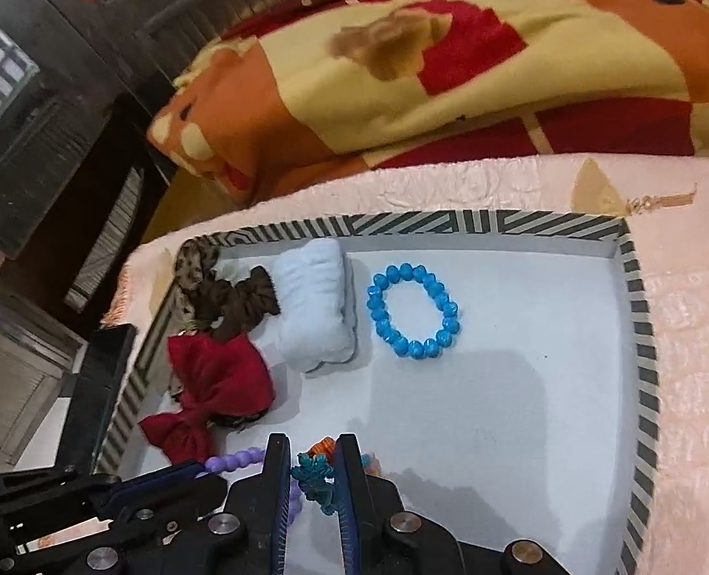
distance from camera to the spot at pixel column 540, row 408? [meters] 0.18 m
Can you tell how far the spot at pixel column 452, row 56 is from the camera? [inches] 10 in
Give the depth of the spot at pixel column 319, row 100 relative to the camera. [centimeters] 26 cm
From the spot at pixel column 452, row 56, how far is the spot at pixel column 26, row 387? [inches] 92 in
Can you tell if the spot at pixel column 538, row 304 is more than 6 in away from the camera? yep
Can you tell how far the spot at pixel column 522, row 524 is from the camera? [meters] 0.15 m
